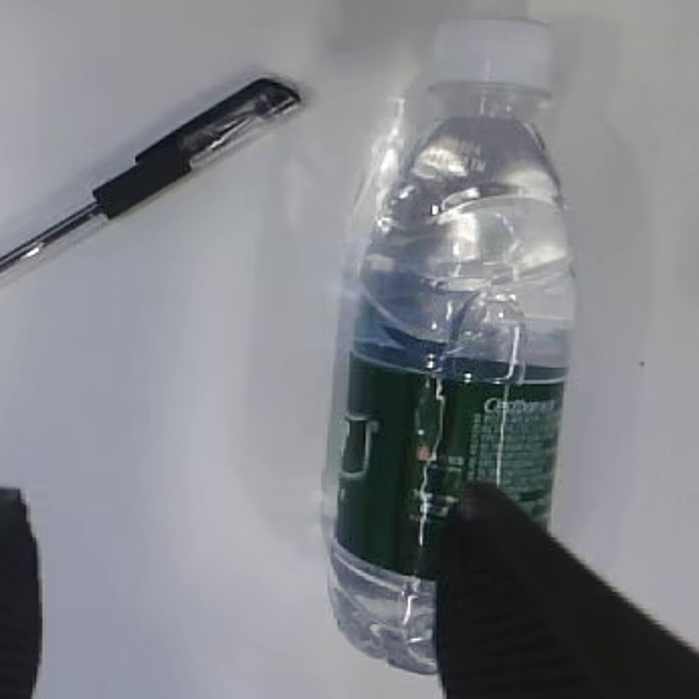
Q1. How far would my fingertips travel in a straight line to get to the pen located at <79, 215> in centimeters? Just the number.
A1. 19.4

